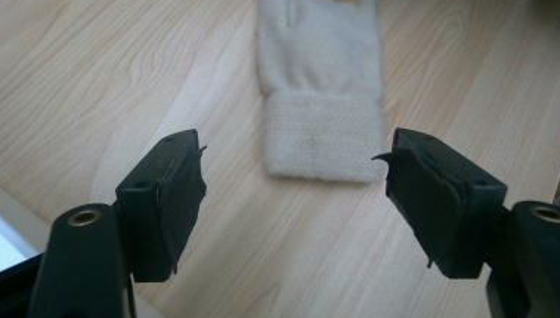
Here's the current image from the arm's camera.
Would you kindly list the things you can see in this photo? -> I can see a knitted item that looks like a glove, a surface with wood grain, a pair of gripper jaws and part of a pale object at the left edge.
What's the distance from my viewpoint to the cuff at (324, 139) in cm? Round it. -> The cuff at (324, 139) sits 19 cm from the camera.
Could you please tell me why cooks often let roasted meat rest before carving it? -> Resting helps the meat keep its juices when it is cut.
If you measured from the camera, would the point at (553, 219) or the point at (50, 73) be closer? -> In this photo, of the point at (553, 219) and the point at (50, 73), the one closer to the camera is the point at (553, 219).
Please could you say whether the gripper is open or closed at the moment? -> The gripper is open, with a wide gap between its jaws.
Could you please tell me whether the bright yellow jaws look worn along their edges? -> The jaws are black, not yellow.
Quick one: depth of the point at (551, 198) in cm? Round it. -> The distance between the camera and the point at (551, 198) comes out to 22 cm.
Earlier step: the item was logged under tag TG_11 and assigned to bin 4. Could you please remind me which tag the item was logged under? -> TG_11
